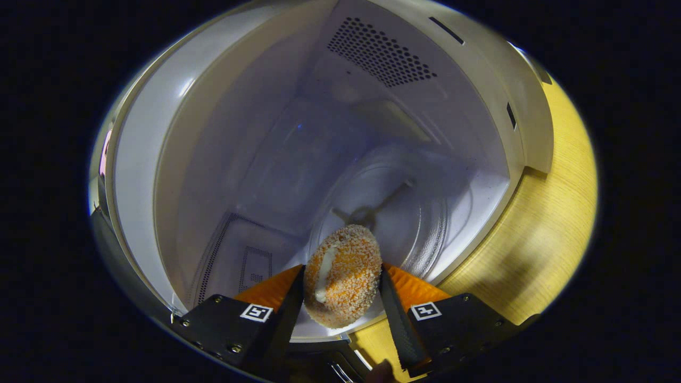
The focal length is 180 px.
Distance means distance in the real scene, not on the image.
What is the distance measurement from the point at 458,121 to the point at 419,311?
0.432ft

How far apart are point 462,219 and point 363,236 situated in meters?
0.088

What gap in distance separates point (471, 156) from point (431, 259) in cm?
10.7

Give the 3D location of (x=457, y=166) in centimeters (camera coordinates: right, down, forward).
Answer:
(11.6, -3.4, 14.1)

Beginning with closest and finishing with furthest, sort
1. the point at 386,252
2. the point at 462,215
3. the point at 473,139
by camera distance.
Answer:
the point at 473,139, the point at 462,215, the point at 386,252

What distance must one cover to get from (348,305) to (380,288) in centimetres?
3.0

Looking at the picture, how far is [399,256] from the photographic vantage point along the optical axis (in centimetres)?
15.0

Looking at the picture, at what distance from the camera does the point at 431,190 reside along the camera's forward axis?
15.8 centimetres

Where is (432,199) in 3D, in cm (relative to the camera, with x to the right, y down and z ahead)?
(9.1, 0.5, 15.3)

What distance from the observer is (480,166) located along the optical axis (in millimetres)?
113

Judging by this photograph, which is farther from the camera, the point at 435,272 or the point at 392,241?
the point at 392,241

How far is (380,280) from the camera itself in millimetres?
110

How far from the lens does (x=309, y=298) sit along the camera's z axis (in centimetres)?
10.1

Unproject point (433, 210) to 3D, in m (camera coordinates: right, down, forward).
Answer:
(0.088, 0.017, 0.147)

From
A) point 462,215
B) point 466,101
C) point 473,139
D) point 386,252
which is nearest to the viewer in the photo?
point 466,101

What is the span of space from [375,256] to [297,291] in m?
0.063

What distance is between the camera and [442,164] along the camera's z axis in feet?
0.517

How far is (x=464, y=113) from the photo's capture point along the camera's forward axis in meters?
0.074

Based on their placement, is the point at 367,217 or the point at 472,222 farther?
the point at 367,217

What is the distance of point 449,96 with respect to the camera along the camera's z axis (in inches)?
2.72

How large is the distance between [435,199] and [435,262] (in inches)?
2.73

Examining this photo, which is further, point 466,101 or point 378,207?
point 378,207

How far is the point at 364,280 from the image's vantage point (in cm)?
10.1
